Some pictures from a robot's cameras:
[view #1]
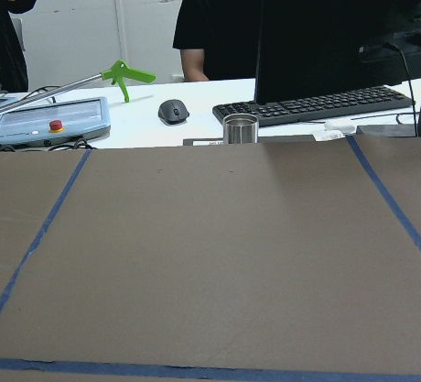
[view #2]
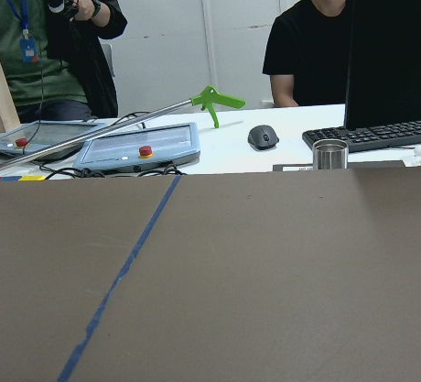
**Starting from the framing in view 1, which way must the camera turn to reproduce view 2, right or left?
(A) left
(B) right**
A

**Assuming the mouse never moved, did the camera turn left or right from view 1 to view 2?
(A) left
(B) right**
A

